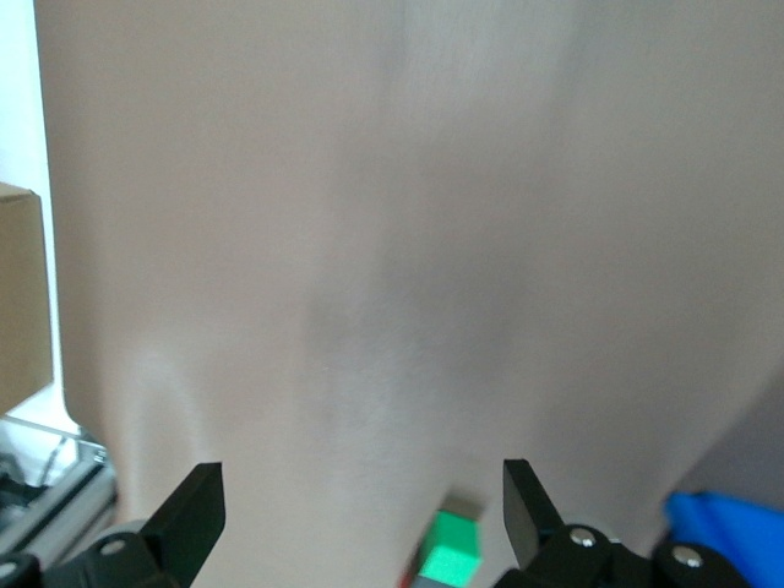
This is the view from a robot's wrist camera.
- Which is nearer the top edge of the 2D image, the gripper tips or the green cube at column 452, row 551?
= The gripper tips
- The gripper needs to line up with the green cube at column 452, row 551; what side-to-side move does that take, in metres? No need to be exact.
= right: 0.06
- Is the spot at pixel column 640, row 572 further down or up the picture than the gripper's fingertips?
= Down
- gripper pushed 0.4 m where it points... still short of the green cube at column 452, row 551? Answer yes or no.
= No
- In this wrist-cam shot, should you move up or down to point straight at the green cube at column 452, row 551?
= down
